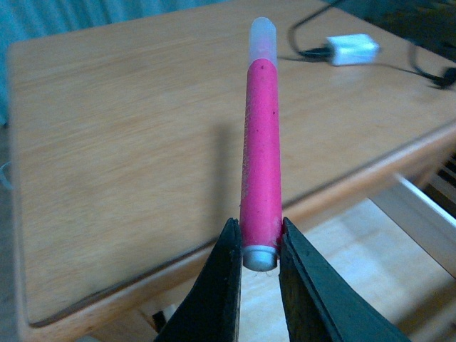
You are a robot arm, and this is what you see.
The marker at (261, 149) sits 114 mm from the camera.
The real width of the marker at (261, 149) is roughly 15 mm.
